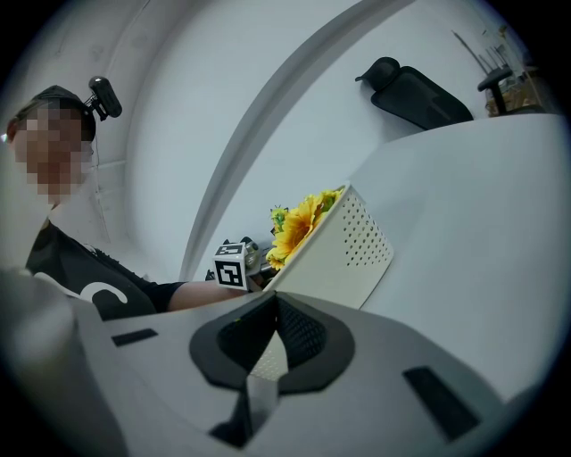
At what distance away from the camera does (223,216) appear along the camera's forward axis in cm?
111.9

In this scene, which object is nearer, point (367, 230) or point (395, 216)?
point (367, 230)

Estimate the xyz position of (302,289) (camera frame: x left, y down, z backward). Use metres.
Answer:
(-0.024, 0.073, -0.153)

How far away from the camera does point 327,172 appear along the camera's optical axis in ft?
2.601

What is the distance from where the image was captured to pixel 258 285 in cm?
23.5

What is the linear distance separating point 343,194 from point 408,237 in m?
0.143

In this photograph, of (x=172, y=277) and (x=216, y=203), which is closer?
(x=216, y=203)

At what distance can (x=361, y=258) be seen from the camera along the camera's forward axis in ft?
0.544

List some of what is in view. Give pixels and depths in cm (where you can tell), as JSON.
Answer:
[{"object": "flowers", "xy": [299, 227]}, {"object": "basket", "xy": [357, 250], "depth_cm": 16.3}]

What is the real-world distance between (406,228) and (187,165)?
49.20 inches

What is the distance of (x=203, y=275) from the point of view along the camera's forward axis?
5.341 feet

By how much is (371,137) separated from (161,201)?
184.0 centimetres

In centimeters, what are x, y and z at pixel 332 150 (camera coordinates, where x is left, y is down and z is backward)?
(-30.5, -47.7, -72.8)

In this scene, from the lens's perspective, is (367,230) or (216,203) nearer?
(367,230)

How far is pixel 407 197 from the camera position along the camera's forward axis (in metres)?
0.226

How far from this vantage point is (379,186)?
1.191 ft

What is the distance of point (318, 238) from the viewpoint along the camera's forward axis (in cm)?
15.3

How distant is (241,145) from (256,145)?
0.110 m
